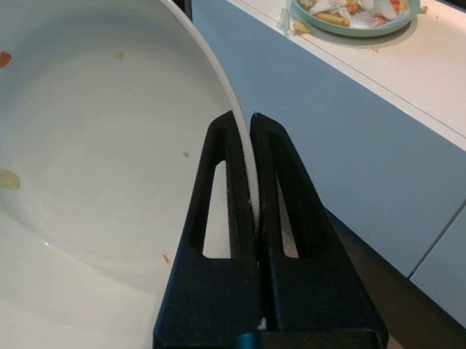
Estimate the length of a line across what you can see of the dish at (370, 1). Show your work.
True size ~ 19.4 cm
Edges: (292, 1), (418, 1)
Size in the image = 418 - 292 = 126 px
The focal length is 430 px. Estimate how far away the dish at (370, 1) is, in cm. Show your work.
Depth = focal length * true size / size in the image = 430 * 19.4 / 126 = 66.2 cm
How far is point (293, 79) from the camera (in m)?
0.674
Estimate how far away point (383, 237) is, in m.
0.683
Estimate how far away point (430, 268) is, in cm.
63.1
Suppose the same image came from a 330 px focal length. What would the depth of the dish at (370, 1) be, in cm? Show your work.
Depth = focal length * true size / size in the image = 330 * 19.4 / 126 = 50.8 cm
